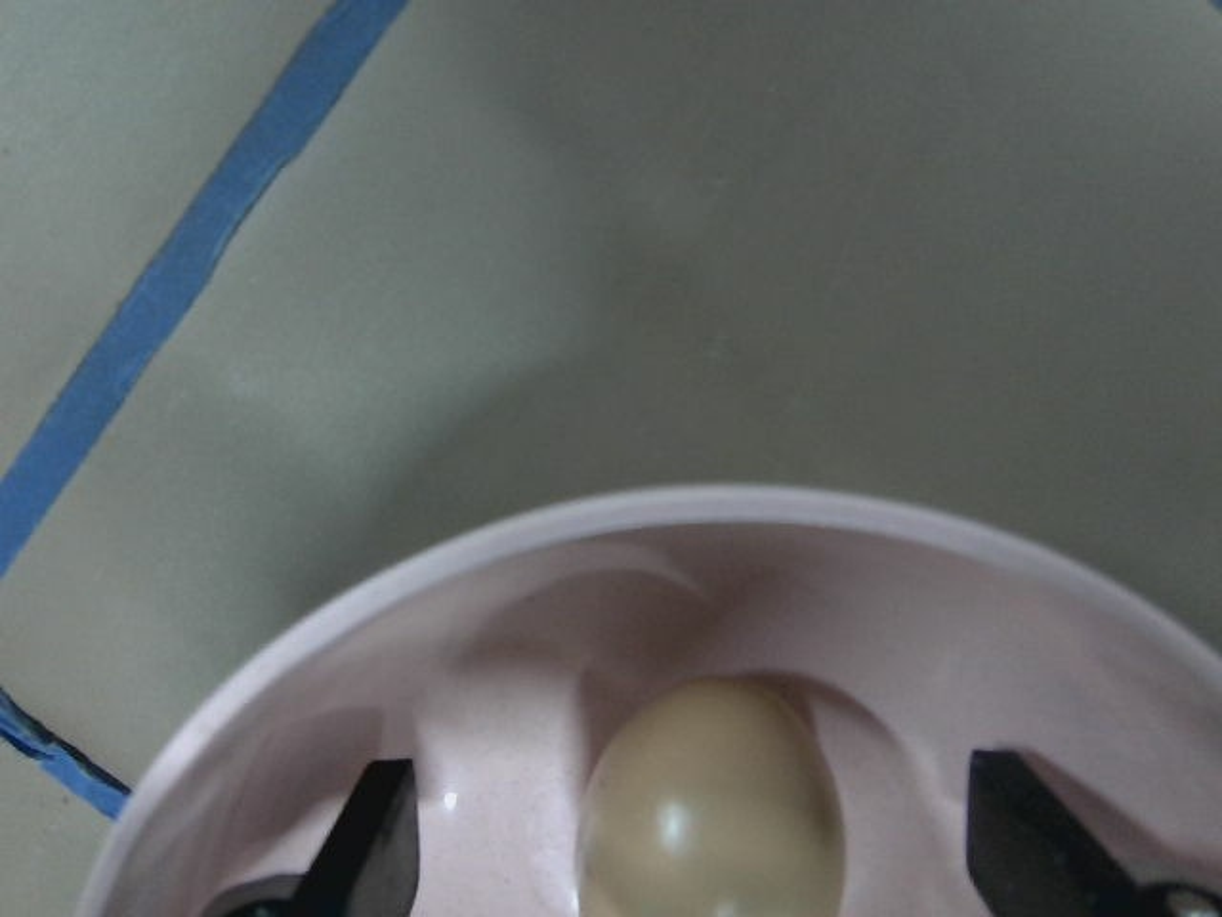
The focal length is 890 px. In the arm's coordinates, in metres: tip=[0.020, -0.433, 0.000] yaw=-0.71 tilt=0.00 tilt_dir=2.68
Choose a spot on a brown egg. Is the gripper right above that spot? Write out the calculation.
Brown egg: pixel (711, 816)
Where the gripper would land: (684, 779)
Error right in the image: about 0.002 m
Error up in the image: about 0.007 m, after correcting for the viewing angle (in raw pixels, the point is below the landing spot)
Image right, in the arm's axes = (cos(yaw), sin(yaw)) = (cos(-0.71), sin(-0.71)) = (0.758, -0.652)
Image up, in the arm's axes = (-sin(yaw), cos(yaw)) = (0.652, 0.758)
Move = error right * image right + error up * image up = 0.002 * (0.758, -0.652) + 0.007 * (0.652, 0.758) = (0.006, 0.004) m
Goal = tip + move = (0.020, -0.433) + (0.006, 0.004) = (0.026, -0.429) m
Length of the move = sqrt(0.006^2 + 0.004^2) = 0.007 m
Lined up (within 0.02 m)? 0.007 < 0.02, so yes
